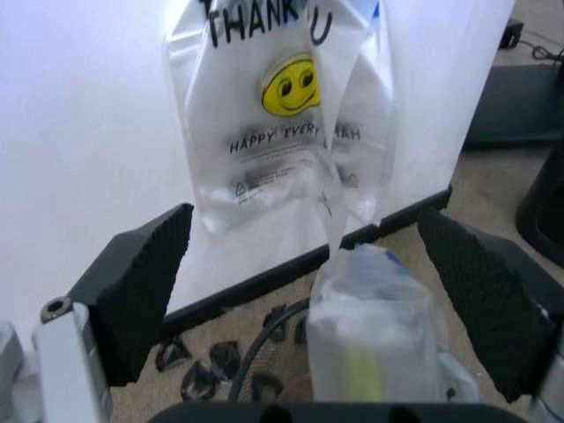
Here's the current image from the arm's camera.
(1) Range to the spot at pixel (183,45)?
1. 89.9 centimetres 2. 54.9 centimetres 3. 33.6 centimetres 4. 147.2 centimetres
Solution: 3. 33.6 centimetres
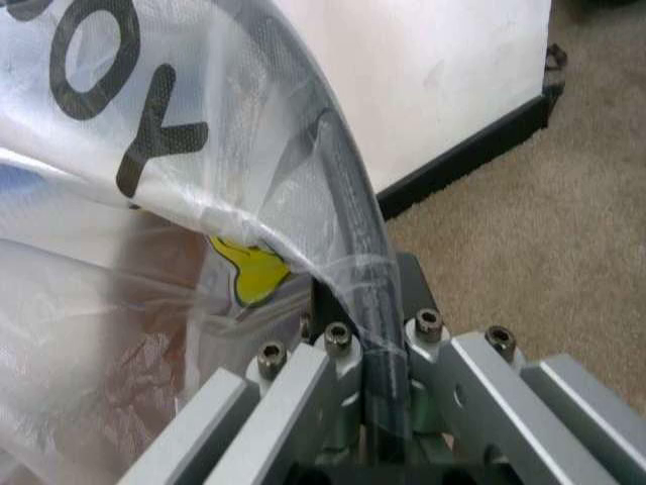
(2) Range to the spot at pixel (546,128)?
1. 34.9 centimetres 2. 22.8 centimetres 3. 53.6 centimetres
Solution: 3. 53.6 centimetres
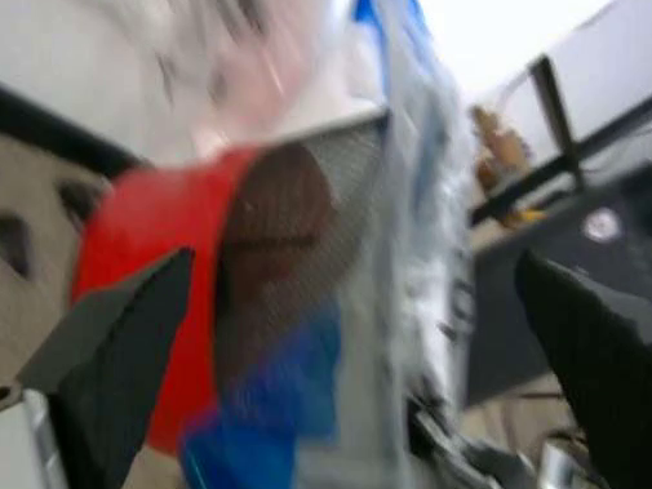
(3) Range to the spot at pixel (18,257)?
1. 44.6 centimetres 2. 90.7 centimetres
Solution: 1. 44.6 centimetres
